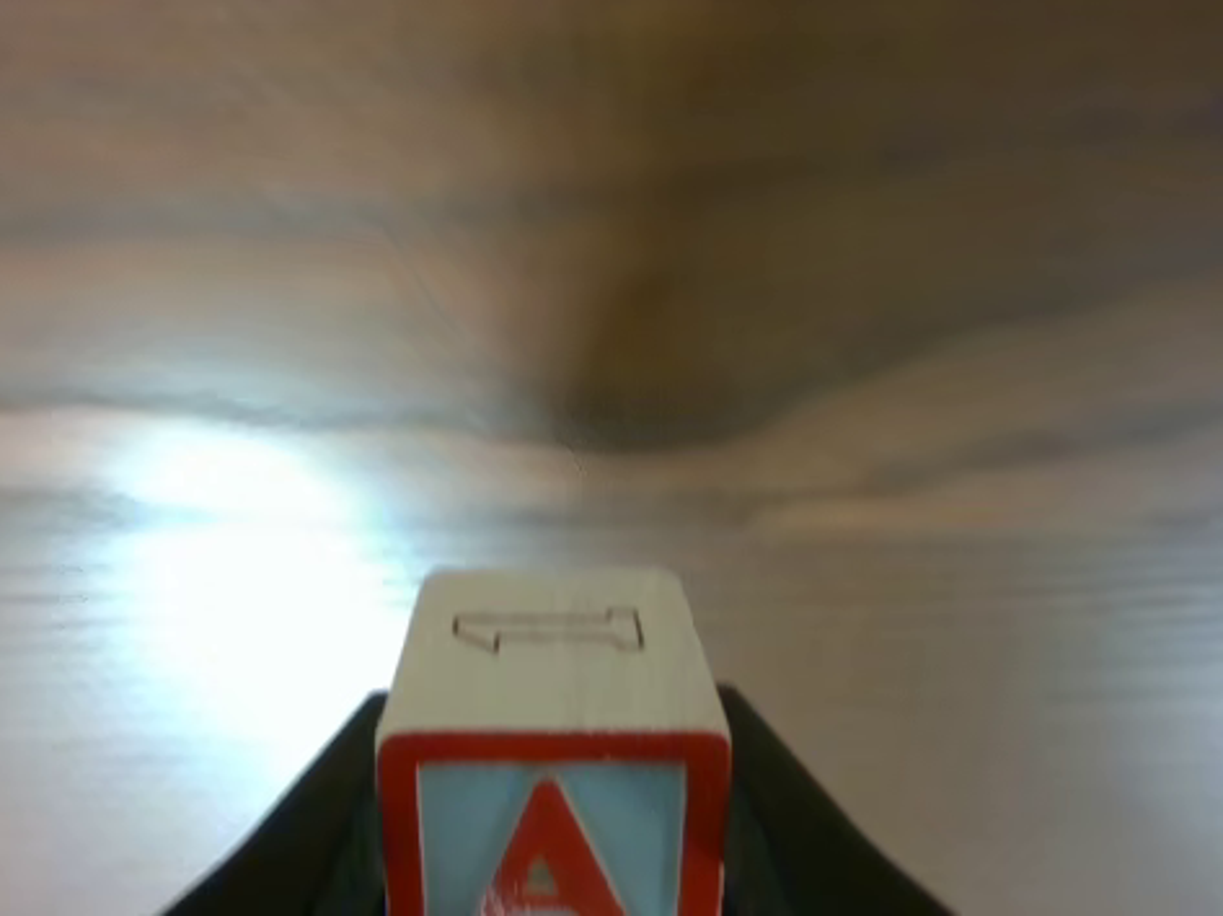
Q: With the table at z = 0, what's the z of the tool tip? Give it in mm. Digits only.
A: 46
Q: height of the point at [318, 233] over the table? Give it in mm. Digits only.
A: 0
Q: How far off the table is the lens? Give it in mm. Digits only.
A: 122
